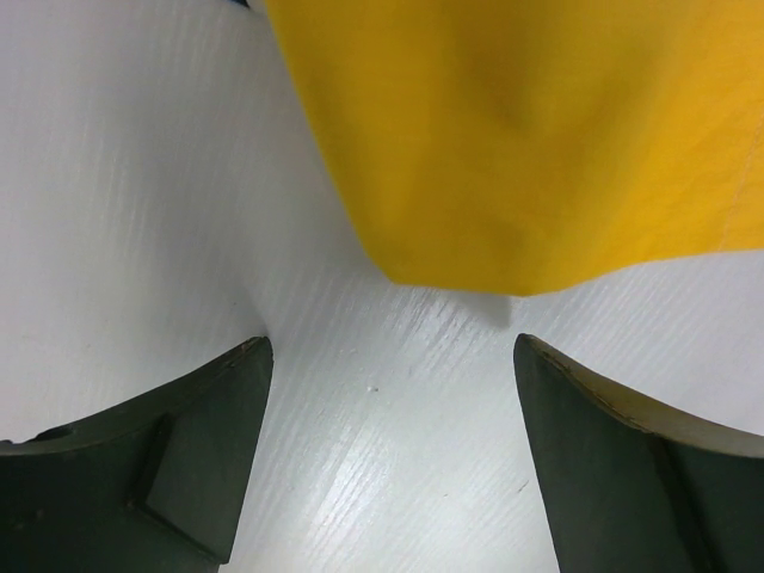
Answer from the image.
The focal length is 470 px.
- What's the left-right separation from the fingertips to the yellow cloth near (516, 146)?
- right 3.1cm
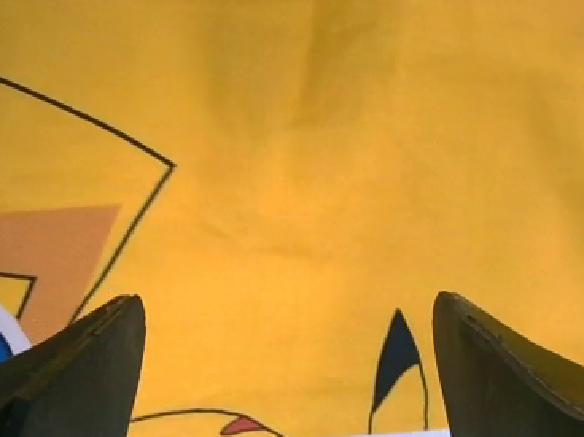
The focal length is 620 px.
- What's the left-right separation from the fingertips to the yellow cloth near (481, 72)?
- right 7.4cm
